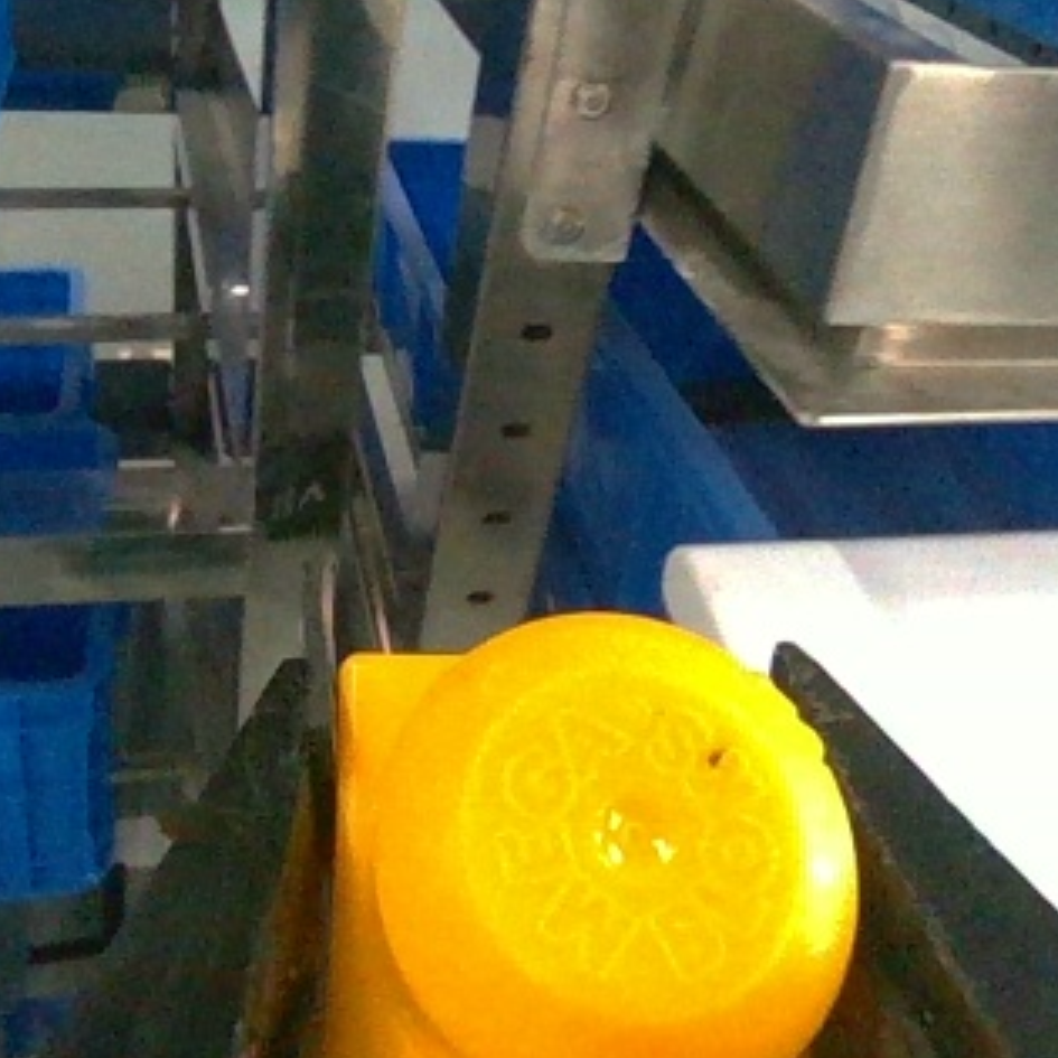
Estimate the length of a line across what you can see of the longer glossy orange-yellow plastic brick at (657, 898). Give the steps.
Actual size: about 2.8 cm
Endpoints: (337, 898), (858, 898)
Size in the image = 858 - 337 = 521 px
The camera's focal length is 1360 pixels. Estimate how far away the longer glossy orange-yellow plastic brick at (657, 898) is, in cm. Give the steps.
Depth = focal length * actual size / size in the image = 1360 * 2.8 / 521 = 7.3 cm
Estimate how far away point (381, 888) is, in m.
0.072
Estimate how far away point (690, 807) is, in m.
0.072
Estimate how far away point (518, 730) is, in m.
0.074
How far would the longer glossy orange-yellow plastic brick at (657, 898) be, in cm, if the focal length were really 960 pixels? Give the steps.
Depth = focal length * actual size / size in the image = 960 * 2.8 / 521 = 5.2 cm
